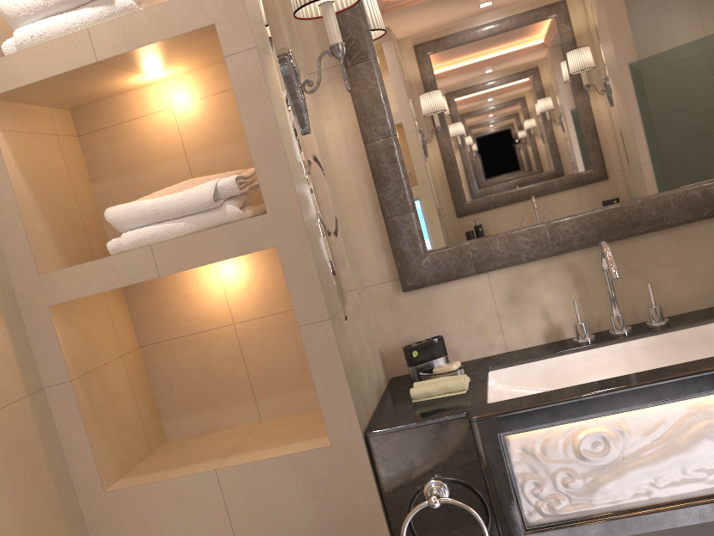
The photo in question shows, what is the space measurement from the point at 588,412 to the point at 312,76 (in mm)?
1208

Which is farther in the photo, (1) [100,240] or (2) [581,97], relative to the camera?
(1) [100,240]

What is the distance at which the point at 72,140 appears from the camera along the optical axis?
2191 mm

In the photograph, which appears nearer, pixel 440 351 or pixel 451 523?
pixel 451 523

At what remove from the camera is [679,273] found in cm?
209

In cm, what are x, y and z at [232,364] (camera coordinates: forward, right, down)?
(223, -36, 28)

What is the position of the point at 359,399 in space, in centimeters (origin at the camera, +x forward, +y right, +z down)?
(184, 1, 32)

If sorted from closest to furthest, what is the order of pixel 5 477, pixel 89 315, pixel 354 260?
pixel 5 477 < pixel 89 315 < pixel 354 260

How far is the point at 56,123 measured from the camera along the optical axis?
2.13 metres

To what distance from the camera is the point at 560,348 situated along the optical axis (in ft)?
6.84

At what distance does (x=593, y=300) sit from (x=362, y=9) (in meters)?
1.04

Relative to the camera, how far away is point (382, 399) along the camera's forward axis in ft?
6.72

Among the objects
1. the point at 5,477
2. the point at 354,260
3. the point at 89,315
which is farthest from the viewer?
the point at 354,260

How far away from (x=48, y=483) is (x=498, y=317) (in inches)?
49.6

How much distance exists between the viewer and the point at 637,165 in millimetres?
2059

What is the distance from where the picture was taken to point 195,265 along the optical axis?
5.94 ft

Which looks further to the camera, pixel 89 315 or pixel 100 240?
pixel 100 240

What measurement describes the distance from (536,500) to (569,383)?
1.38ft

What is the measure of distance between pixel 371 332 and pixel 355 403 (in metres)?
0.39

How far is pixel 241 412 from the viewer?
2240 millimetres

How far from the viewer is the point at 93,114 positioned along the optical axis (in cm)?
220

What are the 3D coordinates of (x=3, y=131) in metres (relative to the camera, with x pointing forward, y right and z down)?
(1.89, -0.87, -0.34)

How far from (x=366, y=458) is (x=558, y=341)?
708 mm
